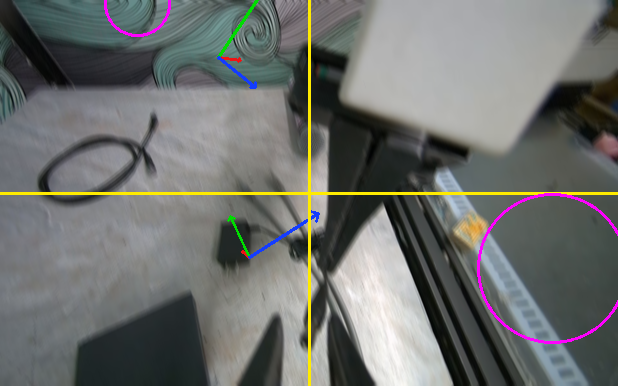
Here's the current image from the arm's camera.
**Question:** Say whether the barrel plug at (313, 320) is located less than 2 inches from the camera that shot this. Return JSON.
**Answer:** {"value": false}

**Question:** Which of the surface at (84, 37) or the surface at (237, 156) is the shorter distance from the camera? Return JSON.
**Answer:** {"value": "surface at (237, 156)"}

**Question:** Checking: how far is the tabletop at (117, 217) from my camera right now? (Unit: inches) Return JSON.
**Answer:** {"value_in": 12.5}

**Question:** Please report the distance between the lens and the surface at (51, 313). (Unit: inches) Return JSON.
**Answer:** {"value_in": 9.6}

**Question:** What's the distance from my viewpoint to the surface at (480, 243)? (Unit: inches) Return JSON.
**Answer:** {"value_in": 12.5}

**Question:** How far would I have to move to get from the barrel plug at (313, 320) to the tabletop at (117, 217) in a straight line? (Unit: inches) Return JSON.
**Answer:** {"value_in": 14.2}

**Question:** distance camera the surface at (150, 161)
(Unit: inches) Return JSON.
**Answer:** {"value_in": 14.8}

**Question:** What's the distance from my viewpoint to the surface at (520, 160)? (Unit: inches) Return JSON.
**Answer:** {"value_in": 17.1}

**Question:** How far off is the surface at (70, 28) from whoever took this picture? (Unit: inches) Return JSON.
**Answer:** {"value_in": 19.2}

